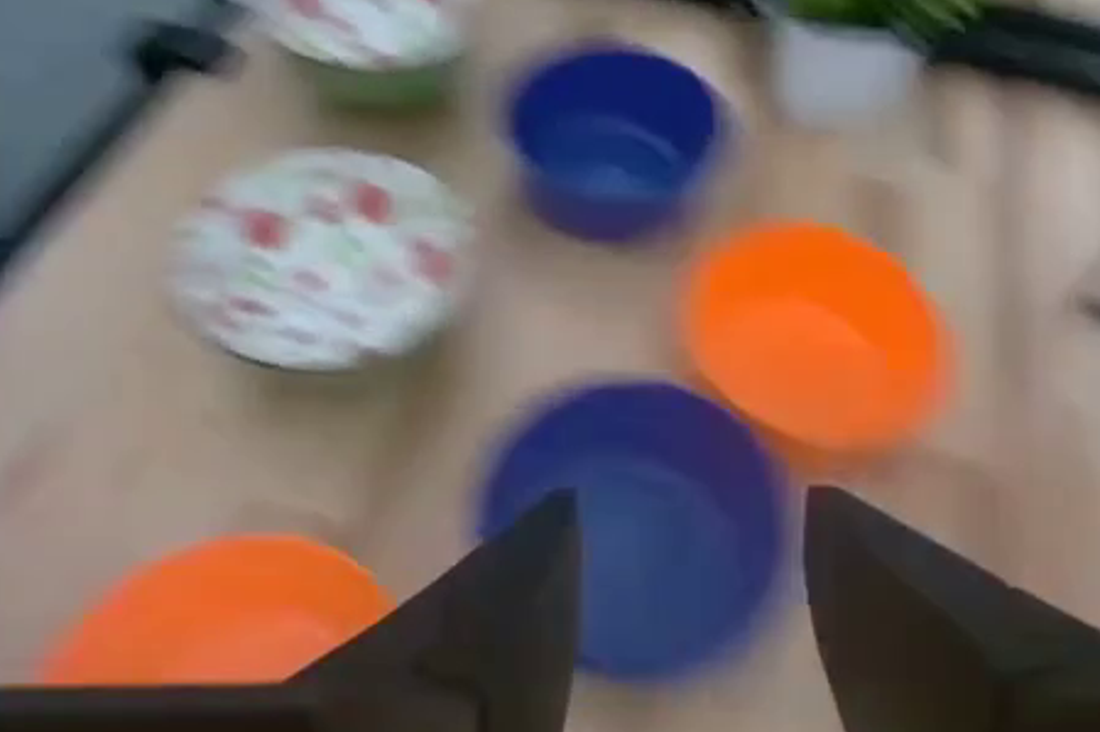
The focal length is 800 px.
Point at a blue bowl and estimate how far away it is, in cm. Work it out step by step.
Location: (638, 527)
Edges: (550, 402), (739, 643)
Size in pixels = √((739 − 550)² + (643 − 402)²) = 306 px
Physical size ≈ 11.4 cm
Depth = focal length × physical size ÷ size in pixels = 800 × 11.4 ÷ 306 = 29.8 cm
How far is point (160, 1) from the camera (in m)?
0.51
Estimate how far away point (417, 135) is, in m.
0.44
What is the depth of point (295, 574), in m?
0.27
